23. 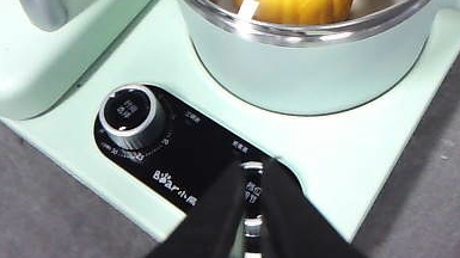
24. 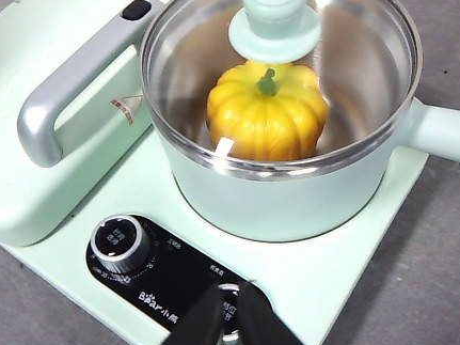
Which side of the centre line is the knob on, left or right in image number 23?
left

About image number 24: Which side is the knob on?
left

